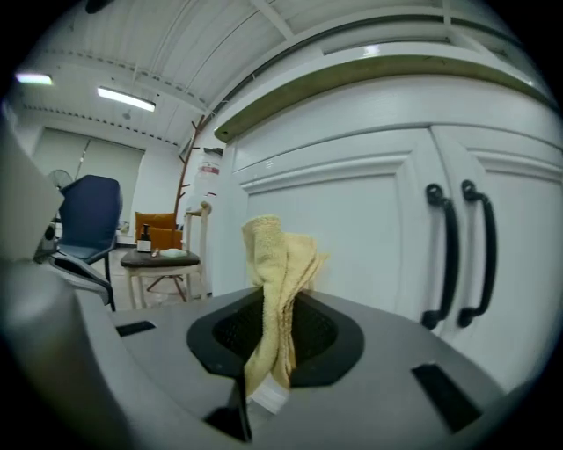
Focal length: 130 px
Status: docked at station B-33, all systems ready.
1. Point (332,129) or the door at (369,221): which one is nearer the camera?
the door at (369,221)
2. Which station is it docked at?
It is docked at station B-33.
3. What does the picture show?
A gripper holds a yellow cloth in front of a white cabinet with black handles, with chairs in the background.
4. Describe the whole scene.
A wide-angle view shows a yellow cloth held in a grey and black gripper beside white cabinet doors with black handles. To the left are a dark blue chair, a light-framed chair with a dark bottle on its seat, and something orange behind it. The room has white walls and a white ceiling with bright lights.
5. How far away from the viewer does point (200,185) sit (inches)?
about 42.0 inches
